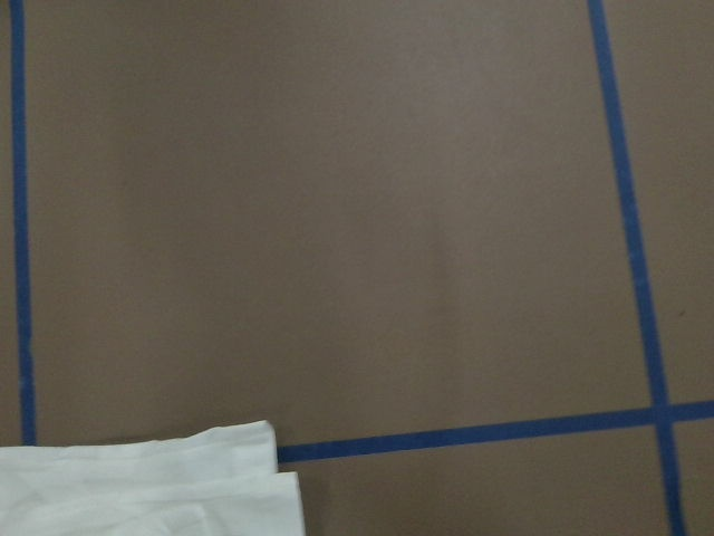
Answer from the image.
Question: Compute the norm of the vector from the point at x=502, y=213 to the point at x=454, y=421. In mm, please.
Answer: 132 millimeters

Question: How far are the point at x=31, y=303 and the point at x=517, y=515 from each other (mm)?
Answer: 332 millimeters

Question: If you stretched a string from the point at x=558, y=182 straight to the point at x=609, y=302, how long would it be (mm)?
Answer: 80 millimeters

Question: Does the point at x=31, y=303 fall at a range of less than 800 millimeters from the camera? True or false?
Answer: True

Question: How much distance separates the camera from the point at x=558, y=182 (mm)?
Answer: 326 millimeters

